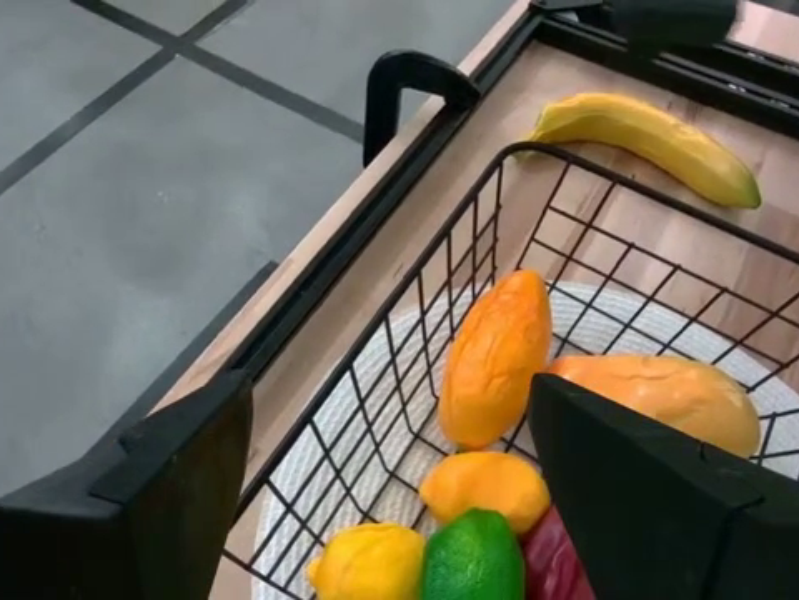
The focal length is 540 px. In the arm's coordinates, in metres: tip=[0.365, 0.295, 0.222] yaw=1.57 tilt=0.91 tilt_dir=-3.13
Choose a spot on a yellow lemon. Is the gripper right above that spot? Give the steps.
Yellow lemon: pixel (367, 567)
Going straight down, the gripper lands at: (382, 541)
Gap right in the image ≈ -0.008 m
Gap up in the image ≈ -0.012 m
Image right, in the arm's axes = (cos(yaw), sin(yaw)) = (cos(1.57), sin(1.57)) = (0.001, 1.000)
Image up, in the arm's axes = (-sin(yaw), cos(yaw)) = (-1.000, 0.001)
Move = gap right · image right + gap up · image up = -0.008 · (0.001, 1.000) + (-0.012) · (-1.000, 0.001) = (0.012, -0.008) m
Target = tip + move = (0.365, 0.295) + (0.012, -0.008) = (0.377, 0.287) m
Length of the move = √(0.012² + (-0.008)²) = 0.014 m
Lined up (within 0.02 m)? 0.014 < 0.02, so yes
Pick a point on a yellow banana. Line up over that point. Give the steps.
Yellow banana: pixel (610, 119)
Going straight down, the gripper lands at: (382, 541)
Gap right in the image ≈ 0.197 m
Gap up in the image ≈ 0.317 m
Image right, in the arm's axes = (cos(yaw), sin(yaw)) = (cos(1.57), sin(1.57)) = (0.001, 1.000)
Image up, in the arm's axes = (-sin(yaw), cos(yaw)) = (-1.000, 0.001)
Move = gap right · image right + gap up · image up = 0.197 · (0.001, 1.000) + 0.317 · (-1.000, 0.001) = (-0.317, 0.197) m
Target = tip + move = (0.365, 0.295) + (-0.317, 0.197) = (0.048, 0.492) m
Length of the move = √((-0.317)² + 0.197²) = 0.373 m
Already lined up (within 0.02 m)? 0.373 ≥ 0.02, so no
